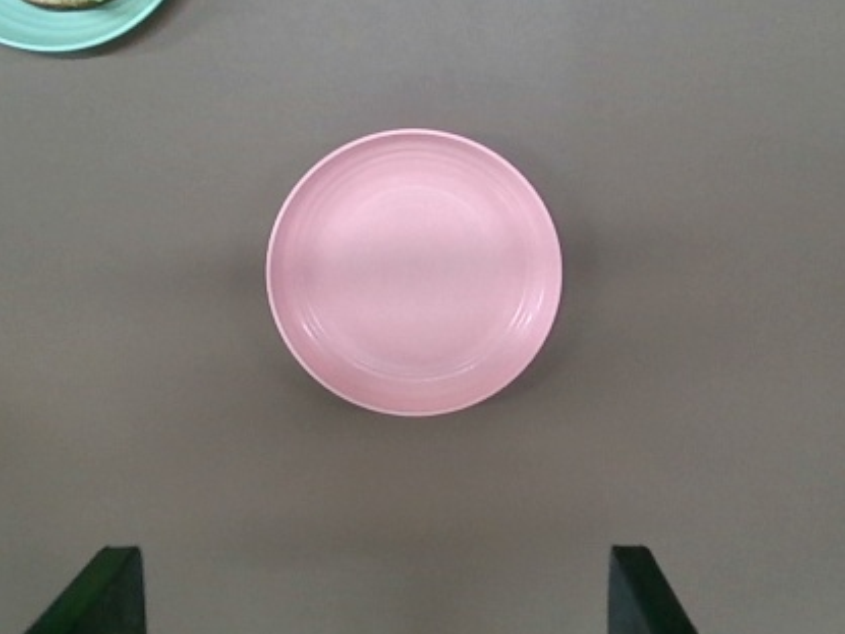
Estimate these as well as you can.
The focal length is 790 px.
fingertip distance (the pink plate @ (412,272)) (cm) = 39.4
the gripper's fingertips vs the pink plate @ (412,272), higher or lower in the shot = lower
